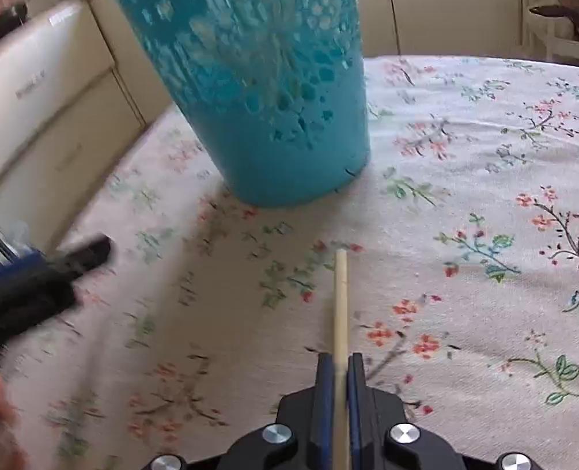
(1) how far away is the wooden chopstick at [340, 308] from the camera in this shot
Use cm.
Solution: 13.9 centimeters
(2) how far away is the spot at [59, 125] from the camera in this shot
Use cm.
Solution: 104.7 centimeters
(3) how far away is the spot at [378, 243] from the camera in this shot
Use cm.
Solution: 16.9 centimeters
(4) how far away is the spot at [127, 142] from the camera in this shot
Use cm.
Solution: 139.7 centimeters
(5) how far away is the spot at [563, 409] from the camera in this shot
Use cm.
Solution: 8.6 centimeters
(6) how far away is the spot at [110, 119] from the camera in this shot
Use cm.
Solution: 128.2 centimeters
